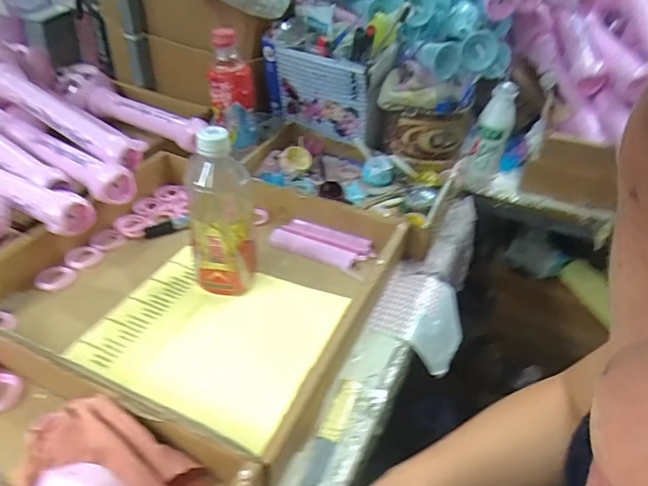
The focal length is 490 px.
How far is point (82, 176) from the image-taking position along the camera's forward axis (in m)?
0.607

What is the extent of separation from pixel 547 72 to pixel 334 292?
1.876 feet

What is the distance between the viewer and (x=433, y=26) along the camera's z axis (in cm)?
80.5

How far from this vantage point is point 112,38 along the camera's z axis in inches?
34.87

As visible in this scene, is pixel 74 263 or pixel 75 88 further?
pixel 75 88

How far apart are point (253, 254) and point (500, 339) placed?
26.48 inches

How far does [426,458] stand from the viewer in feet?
1.179

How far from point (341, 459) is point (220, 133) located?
0.313 meters

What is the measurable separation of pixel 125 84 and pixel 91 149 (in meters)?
0.302

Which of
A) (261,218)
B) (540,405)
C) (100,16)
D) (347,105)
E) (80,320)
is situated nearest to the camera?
(540,405)

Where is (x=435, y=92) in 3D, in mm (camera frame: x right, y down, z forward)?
(164, -222, 721)

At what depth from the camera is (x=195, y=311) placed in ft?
1.770

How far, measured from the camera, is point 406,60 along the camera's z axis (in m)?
0.736

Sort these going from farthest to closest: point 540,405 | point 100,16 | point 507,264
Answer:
point 507,264 → point 100,16 → point 540,405

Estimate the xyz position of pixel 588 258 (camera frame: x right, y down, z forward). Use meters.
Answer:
(0.545, 0.031, 1.008)

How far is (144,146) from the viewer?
2.386 feet

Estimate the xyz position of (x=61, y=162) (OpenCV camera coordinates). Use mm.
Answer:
(-334, -103, 622)

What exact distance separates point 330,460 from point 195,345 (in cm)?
19.5

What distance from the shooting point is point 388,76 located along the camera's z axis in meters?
0.753

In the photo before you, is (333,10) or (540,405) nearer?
(540,405)

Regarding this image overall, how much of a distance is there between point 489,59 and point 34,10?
916 millimetres

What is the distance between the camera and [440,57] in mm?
723

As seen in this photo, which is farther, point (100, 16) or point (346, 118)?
point (100, 16)
